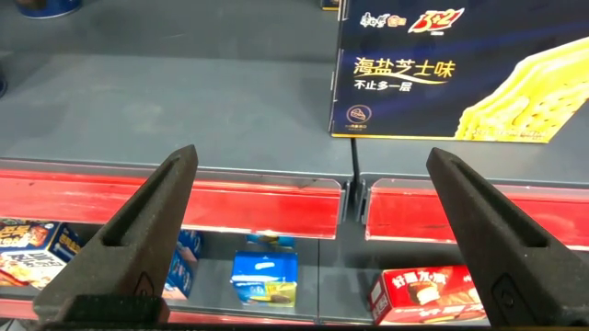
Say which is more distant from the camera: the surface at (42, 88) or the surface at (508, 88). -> surface at (42, 88)
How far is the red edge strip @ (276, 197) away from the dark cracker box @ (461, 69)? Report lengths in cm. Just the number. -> 13.9
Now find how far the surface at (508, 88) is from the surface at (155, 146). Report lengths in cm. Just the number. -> 24.1
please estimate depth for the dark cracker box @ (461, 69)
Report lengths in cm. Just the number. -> 17.8
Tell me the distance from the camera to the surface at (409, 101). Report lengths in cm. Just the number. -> 19.8
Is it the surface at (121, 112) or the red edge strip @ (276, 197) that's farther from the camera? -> surface at (121, 112)
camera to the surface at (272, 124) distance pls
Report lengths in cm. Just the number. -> 23.6
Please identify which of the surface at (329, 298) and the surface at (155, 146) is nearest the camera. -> surface at (155, 146)
